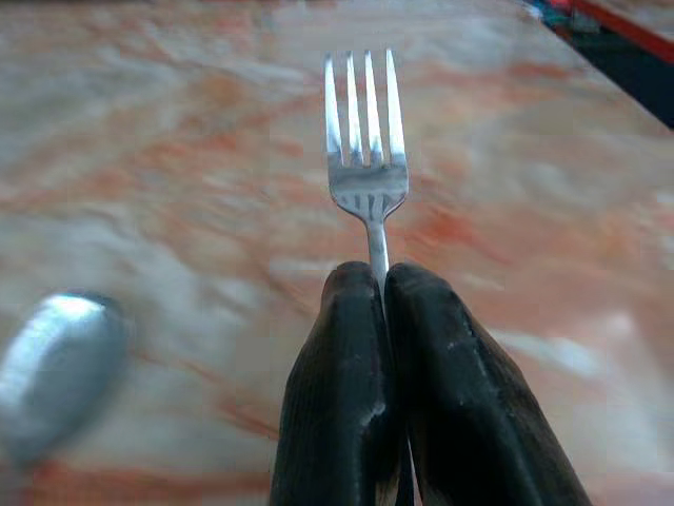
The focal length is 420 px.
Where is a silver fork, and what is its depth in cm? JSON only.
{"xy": [371, 190], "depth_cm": 12.5}
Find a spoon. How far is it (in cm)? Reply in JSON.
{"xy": [61, 363], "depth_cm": 15.3}
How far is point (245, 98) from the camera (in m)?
0.359
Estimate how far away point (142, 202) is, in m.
0.245
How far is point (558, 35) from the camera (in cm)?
49.7
